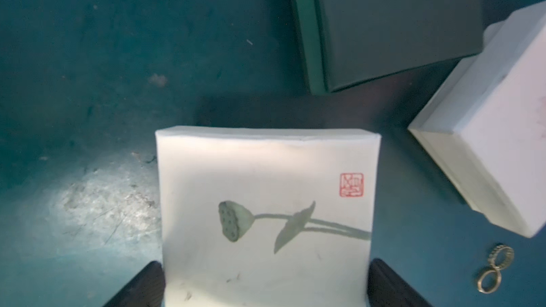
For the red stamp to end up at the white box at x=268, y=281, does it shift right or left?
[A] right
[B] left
B

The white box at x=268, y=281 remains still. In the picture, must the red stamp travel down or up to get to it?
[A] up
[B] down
B

